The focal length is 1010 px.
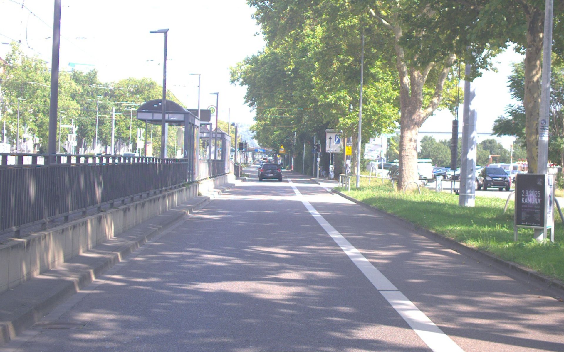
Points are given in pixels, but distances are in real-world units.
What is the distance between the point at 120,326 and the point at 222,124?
44693 mm

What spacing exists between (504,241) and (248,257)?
174 inches

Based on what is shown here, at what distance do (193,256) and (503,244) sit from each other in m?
5.03

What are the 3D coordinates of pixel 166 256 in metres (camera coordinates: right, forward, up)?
(-1.78, 15.82, -1.32)

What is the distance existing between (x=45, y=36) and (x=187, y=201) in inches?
320

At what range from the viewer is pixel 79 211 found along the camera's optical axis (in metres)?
14.5

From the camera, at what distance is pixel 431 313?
33.7 ft

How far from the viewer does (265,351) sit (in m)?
8.02

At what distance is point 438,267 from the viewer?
14600mm

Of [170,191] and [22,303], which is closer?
[22,303]

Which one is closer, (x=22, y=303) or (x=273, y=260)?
(x=22, y=303)

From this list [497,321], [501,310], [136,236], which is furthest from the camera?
[136,236]

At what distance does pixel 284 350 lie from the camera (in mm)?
8210

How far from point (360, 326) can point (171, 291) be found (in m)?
3.04

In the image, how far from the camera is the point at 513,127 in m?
67.3

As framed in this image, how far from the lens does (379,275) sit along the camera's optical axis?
1342 centimetres

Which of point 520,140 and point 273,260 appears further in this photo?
point 520,140

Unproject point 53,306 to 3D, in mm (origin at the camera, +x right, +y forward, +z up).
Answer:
(-2259, 10049, -1328)

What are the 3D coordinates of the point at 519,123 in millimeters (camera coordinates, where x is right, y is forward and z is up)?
(16059, 67444, 3238)

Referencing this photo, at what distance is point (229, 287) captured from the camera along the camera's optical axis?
39.4 ft

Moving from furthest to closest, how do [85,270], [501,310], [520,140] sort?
[520,140] > [85,270] > [501,310]

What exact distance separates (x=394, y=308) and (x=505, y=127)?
2327 inches

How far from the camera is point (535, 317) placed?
1007 cm
